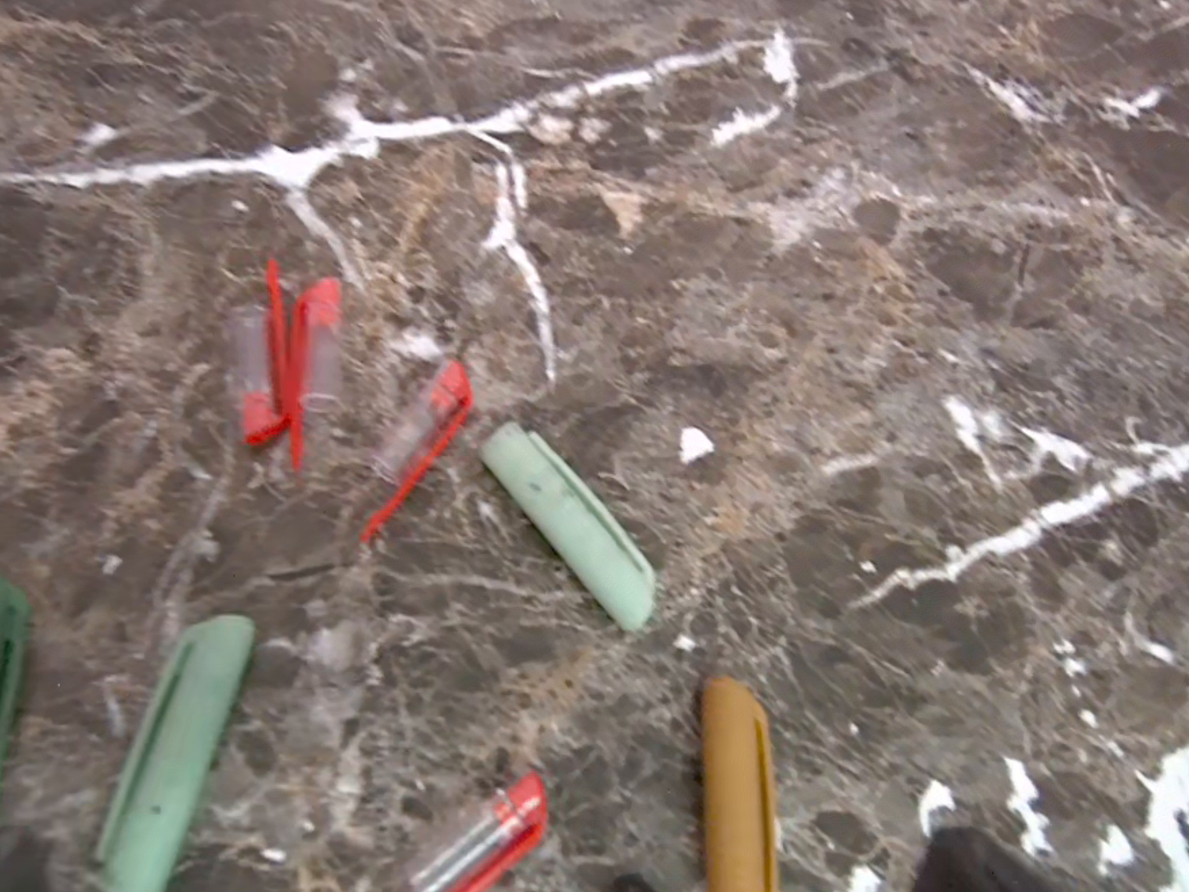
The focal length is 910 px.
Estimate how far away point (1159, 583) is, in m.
0.26
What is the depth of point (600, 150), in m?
0.30
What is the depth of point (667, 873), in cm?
21.5
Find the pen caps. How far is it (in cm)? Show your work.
Position in the image: (569, 526)
Edge pixels: (497, 427), (652, 615)
Size in the image = sqrt((652 - 497)^2 + (615 - 427)^2) = 244 px
Actual size: about 6.0 cm
Distance from the camera = focal length * actual size / size in the image = 910 * 6.0 / 244 = 22.4 cm
